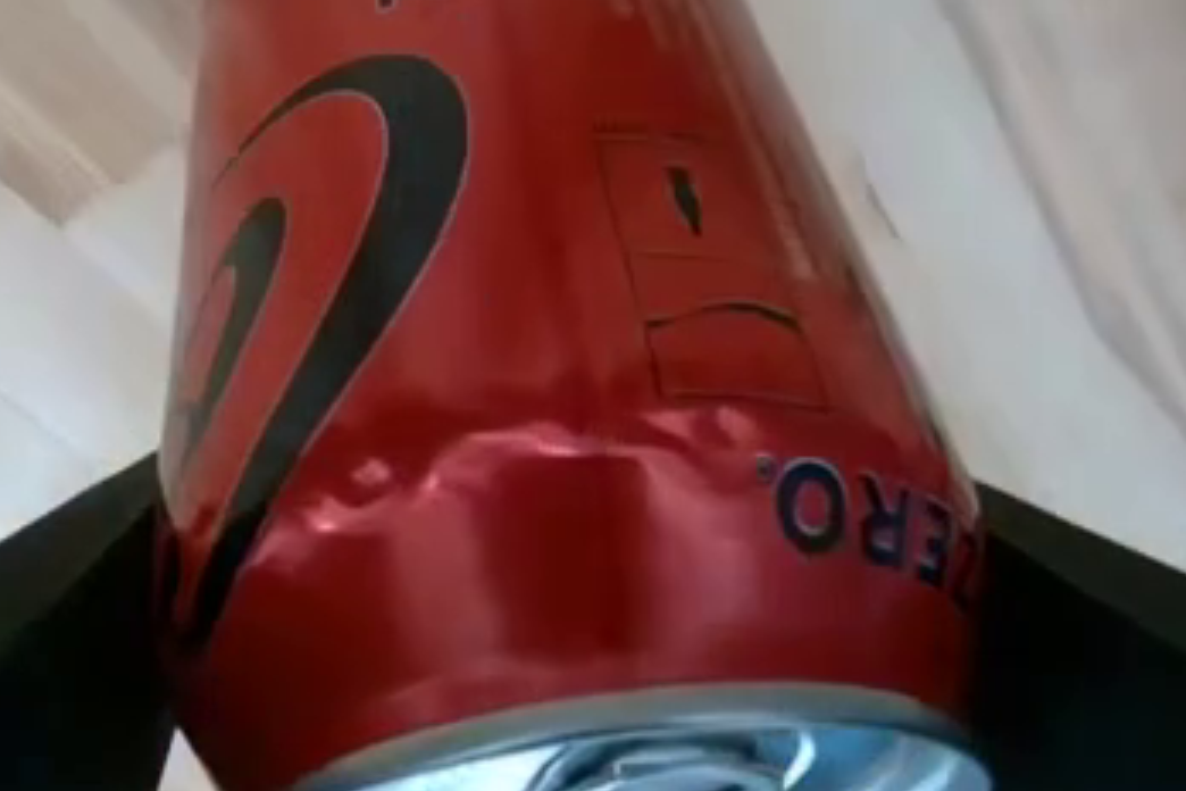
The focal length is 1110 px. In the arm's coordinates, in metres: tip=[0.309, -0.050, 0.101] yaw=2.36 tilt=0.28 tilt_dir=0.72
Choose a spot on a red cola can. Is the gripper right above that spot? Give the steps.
Red cola can: at (577, 533)
Where the gripper would land: (548, 501)
Offset right in the picture ≈ -0.002 m
Offset up in the picture ≈ 0.028 m, after correcting for the viewing angle (in raw pixels, the point is below the landing spot)
Picture right, in the arm's axes = (cos(yaw), sin(yaw)) = (cos(2.36), sin(2.36)) = (-0.710, 0.704)
Picture up, in the arm's axes = (-sin(yaw), cos(yaw)) = (-0.704, -0.710)
Move = offset right × picture right + offset up × picture up = -0.002 × (-0.710, 0.704) + 0.028 × (-0.704, -0.710) = (-0.018, -0.021) m
New position = tip + move = (0.309, -0.050) + (-0.018, -0.021) = (0.291, -0.071) m
Length of the move = √((-0.018)² + (-0.021)²) = 0.028 m
Lined up (within 0.02 m)? 0.028 ≥ 0.02, so no
